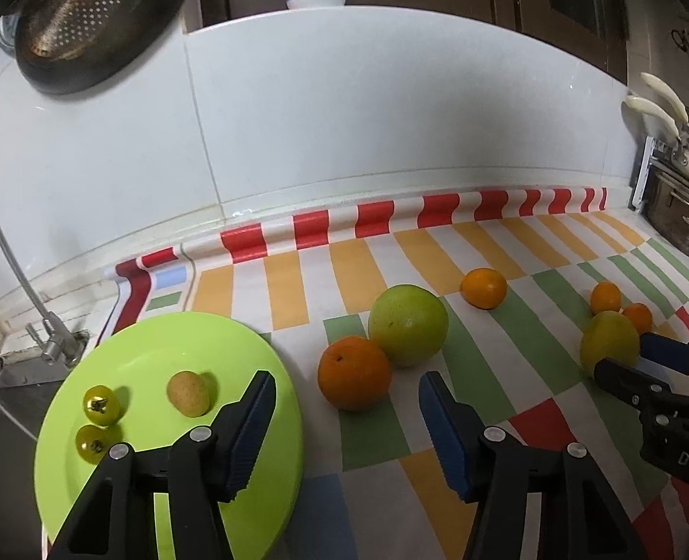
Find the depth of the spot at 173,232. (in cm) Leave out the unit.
28.4
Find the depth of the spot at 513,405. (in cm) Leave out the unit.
14.9
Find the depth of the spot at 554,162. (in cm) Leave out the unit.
32.8
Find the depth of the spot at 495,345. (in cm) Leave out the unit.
18.7
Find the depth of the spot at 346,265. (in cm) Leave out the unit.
27.8
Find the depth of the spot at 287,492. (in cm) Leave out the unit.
10.8
